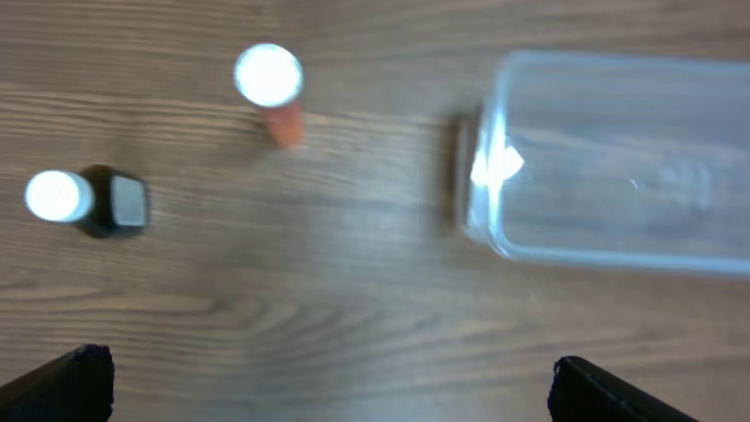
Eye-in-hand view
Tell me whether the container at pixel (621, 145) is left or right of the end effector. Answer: right
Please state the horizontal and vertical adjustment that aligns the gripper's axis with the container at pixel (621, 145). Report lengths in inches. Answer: Go 10 in right and 2 in down.
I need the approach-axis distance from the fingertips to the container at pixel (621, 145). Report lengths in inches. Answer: Estimated 12 in.
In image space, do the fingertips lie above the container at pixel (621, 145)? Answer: No.
